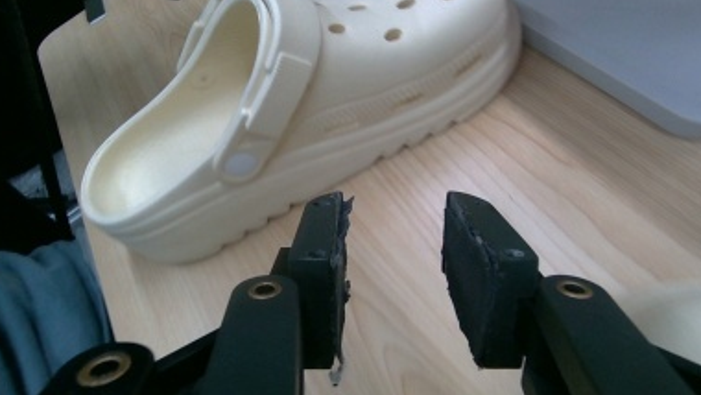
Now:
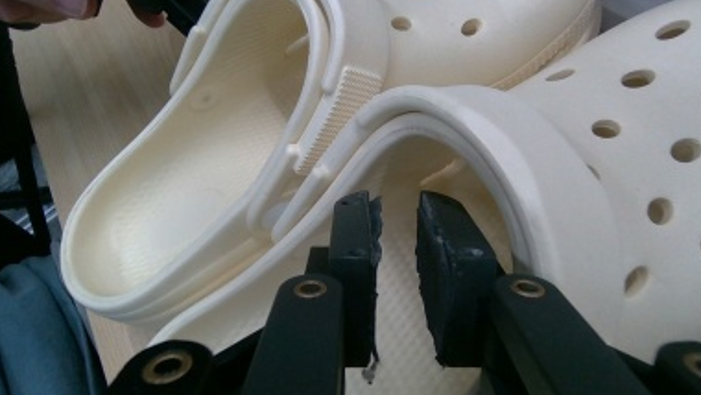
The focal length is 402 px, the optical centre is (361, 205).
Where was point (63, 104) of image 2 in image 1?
[85, 107]
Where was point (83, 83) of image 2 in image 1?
[103, 89]
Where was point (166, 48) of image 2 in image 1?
[176, 57]
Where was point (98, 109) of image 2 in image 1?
[116, 111]
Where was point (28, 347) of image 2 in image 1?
[57, 310]
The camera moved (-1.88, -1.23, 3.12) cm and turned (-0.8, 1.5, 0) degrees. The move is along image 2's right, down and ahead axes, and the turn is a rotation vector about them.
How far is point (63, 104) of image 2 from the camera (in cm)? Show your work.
Same point in image 1: (85, 107)
Lens distortion: small
Without the rotation = (85, 107) rotated by (0.8, -1.5, 0) degrees = (68, 99)
Disparity in x = 68 - 63 = 5 px, too small to triangulate
Depth by eye ≈ 30.1 cm
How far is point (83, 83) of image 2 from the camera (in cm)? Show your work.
Same point in image 1: (103, 89)
Lens distortion: small
Without the rotation = (103, 89) rotated by (0.8, -1.5, 0) degrees = (87, 81)
Disparity in x = 87 - 83 = 4 px, too small to triangulate
Depth by eye ≈ 30.5 cm
